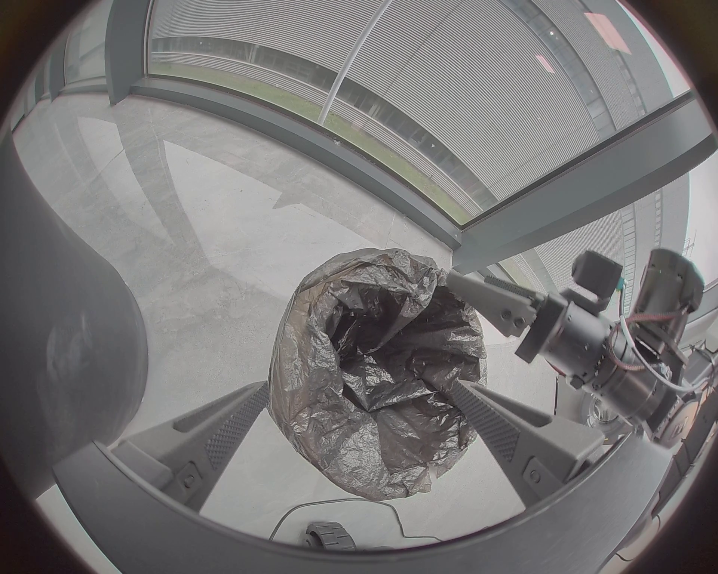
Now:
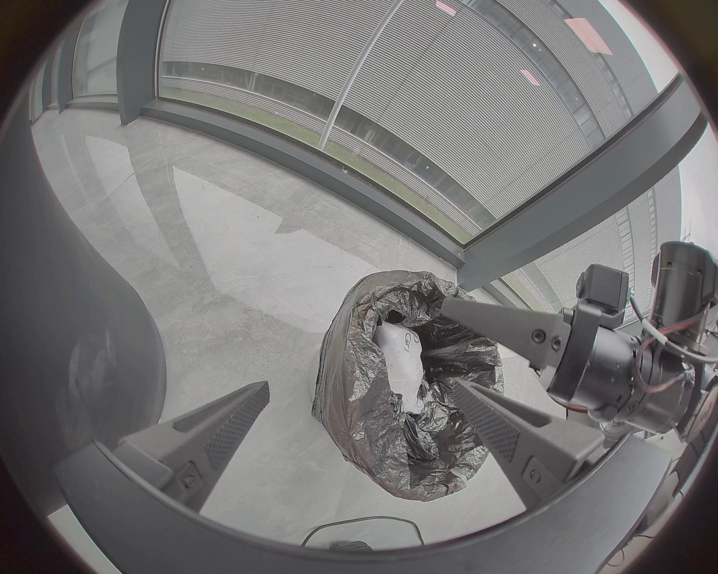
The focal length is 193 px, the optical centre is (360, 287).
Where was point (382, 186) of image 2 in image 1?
[377, 160]
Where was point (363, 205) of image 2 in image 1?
[355, 179]
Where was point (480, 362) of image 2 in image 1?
[463, 353]
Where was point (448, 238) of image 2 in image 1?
[445, 218]
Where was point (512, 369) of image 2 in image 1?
[503, 358]
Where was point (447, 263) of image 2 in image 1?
[443, 244]
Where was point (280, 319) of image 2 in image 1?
[259, 297]
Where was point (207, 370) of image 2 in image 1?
[186, 348]
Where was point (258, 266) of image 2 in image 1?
[239, 242]
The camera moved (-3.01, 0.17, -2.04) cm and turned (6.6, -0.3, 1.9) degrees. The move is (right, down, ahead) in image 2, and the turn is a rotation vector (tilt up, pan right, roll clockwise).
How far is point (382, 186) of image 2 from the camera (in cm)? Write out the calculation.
Match in image 1: (377, 160)
Lens distortion: too large to triangulate
Depth by eye ~ 57.7 cm
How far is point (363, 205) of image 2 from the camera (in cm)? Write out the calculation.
Match in image 1: (355, 179)
Lens distortion: too large to triangulate
Depth by eye ~ 56.1 cm
